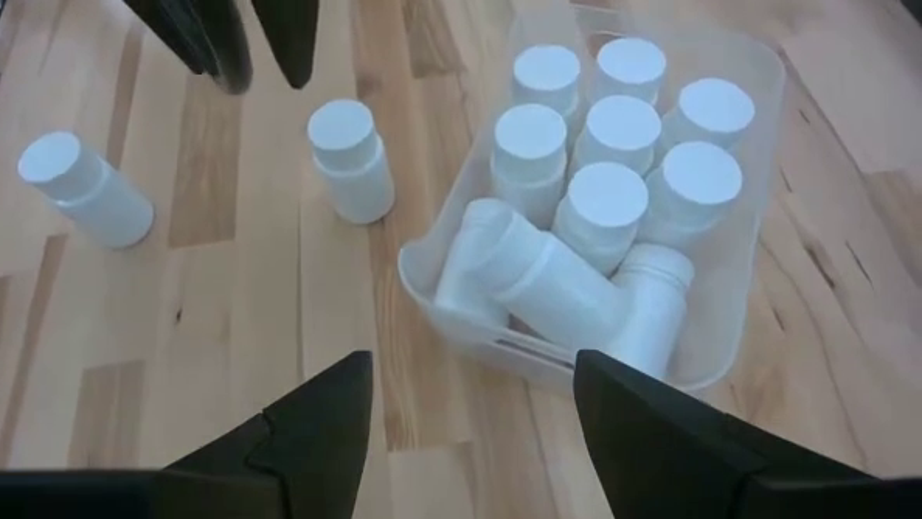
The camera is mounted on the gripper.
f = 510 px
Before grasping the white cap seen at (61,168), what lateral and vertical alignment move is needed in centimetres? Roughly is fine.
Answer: 21 cm left; 2 cm up
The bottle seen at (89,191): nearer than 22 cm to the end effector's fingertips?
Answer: no
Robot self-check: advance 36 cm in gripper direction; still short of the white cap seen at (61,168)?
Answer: no
